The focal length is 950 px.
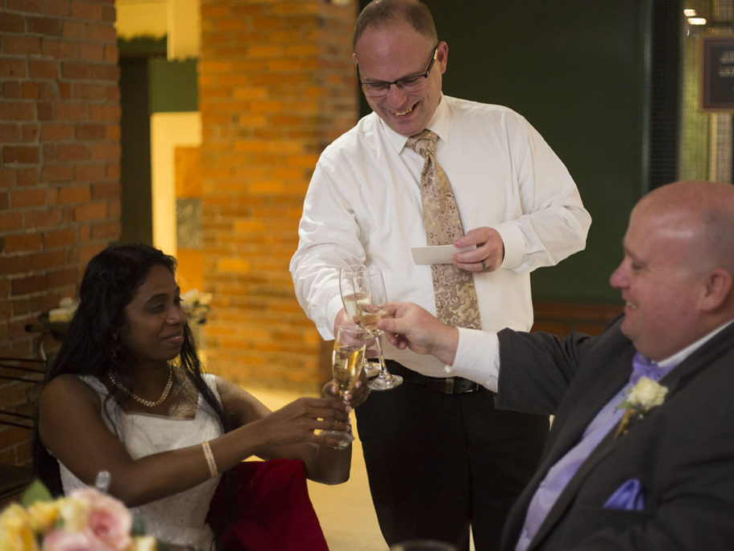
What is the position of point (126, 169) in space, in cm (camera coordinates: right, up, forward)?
(-206, 90, 819)

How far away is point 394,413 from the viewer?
2.79m

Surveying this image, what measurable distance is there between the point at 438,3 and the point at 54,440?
3.85m

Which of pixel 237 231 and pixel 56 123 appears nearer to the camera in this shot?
pixel 56 123

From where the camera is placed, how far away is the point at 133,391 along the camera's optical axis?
245 cm

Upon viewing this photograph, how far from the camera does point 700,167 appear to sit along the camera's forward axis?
16.3 feet

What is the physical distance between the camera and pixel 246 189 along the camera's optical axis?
19.4ft

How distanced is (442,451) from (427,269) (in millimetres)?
527

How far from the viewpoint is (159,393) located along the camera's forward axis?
98.3 inches

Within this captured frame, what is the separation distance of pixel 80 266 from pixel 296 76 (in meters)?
2.13

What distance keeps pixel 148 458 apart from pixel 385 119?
1170 millimetres

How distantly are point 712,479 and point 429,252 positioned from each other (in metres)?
1.23

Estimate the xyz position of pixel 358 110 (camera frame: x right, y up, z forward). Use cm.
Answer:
(-5, 103, 596)

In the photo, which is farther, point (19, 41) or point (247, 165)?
point (247, 165)

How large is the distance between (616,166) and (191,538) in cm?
349

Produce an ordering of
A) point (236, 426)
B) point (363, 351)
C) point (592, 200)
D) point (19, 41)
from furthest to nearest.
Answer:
point (592, 200), point (19, 41), point (236, 426), point (363, 351)

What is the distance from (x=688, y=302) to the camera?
165 cm

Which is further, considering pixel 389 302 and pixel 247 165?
pixel 247 165

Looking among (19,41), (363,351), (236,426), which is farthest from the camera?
(19,41)

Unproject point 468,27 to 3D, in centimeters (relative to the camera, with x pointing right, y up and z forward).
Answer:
(57, 139, 534)

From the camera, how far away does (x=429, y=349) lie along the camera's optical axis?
2386 mm

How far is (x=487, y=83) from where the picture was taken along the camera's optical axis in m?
5.34

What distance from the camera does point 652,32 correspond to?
16.4 ft
